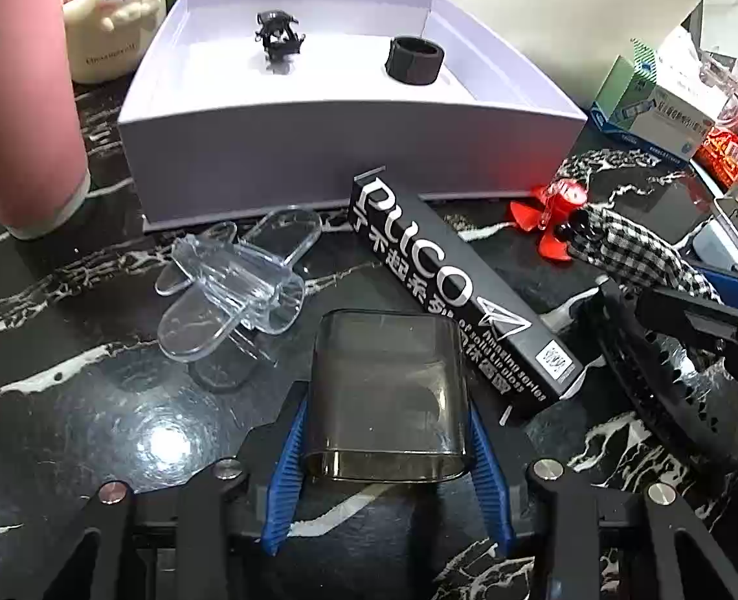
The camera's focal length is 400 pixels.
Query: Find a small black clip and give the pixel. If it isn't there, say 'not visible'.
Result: (279, 34)
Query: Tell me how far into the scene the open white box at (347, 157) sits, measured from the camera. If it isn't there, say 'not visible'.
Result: 16.1cm.
